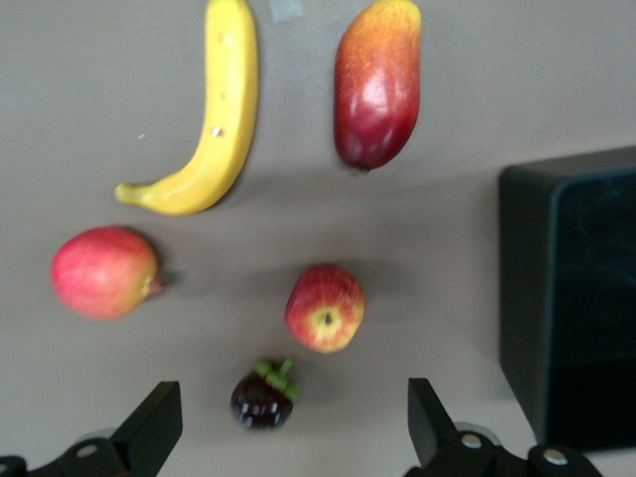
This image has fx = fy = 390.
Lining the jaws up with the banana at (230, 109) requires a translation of 58 mm to the left and 150 mm up.
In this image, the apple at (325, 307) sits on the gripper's right.
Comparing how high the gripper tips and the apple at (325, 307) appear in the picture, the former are lower.
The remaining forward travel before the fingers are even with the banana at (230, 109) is 137 mm.
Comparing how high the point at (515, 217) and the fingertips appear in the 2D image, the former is higher.
